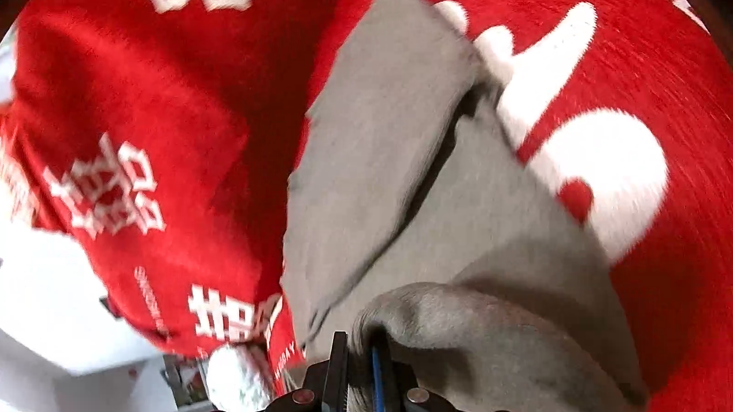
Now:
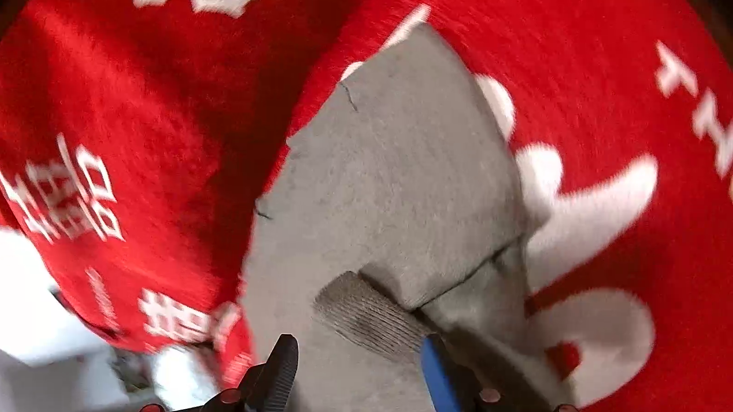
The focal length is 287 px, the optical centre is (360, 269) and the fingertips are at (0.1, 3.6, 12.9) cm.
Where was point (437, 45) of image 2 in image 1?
out of view
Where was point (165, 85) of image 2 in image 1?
[191, 74]
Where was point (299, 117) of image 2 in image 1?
[314, 90]
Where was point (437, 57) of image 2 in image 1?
[404, 1]
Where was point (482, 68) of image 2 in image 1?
out of view
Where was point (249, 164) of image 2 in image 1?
[275, 139]
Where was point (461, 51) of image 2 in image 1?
out of view
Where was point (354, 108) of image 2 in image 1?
[351, 72]
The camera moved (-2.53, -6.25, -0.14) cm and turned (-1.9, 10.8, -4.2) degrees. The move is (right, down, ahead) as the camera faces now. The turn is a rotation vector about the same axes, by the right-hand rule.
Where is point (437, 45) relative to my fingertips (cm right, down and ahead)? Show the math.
In image 1: out of view, so can't triangulate
Estimated depth ≈ 12.4 cm
Right of the camera ≈ 4.5 cm
Down from the camera ≈ -13.0 cm
From the fingertips = (right, down, depth) - fingertips = (4.5, -13.0, 12.4) - (0.1, 3.6, 12.9) = (4.4, -16.6, -0.5) cm
If I closed now, would that point be between the fingertips? no
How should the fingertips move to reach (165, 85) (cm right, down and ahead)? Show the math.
In image 1: (191, 74)
Lens distortion: too large to triangulate
Estimated depth ≈ 16.2 cm
Right of the camera ≈ -16.5 cm
Down from the camera ≈ -15.7 cm
From the fingertips = (right, down, depth) - fingertips = (-16.5, -15.7, 16.2) - (0.1, 3.6, 12.9) = (-16.6, -19.3, 3.3) cm
If I closed now, would that point be between the fingertips? no
